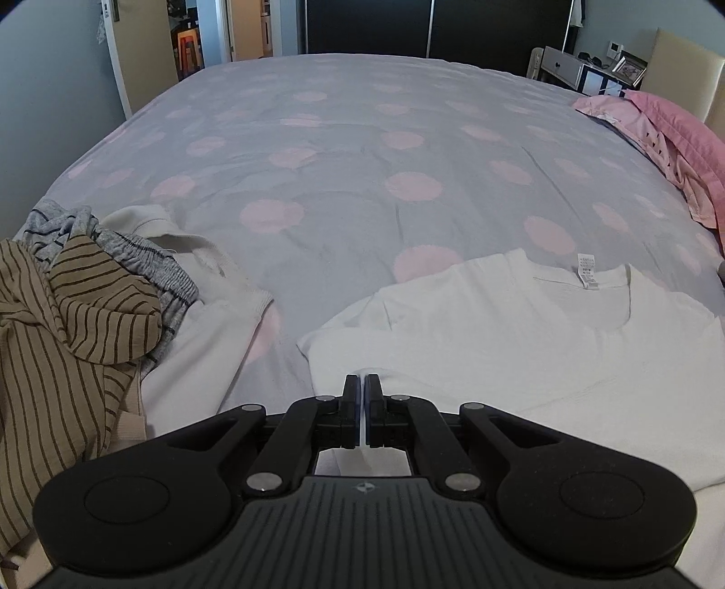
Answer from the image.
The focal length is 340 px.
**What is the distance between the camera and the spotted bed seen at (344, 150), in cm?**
45.9 cm

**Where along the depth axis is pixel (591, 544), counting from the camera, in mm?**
36 mm

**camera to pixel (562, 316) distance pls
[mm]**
284 mm

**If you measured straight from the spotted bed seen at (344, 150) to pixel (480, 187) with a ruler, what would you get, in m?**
0.201 m

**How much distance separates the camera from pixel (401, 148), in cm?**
47.1 cm

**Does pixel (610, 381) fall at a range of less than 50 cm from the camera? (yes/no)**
yes

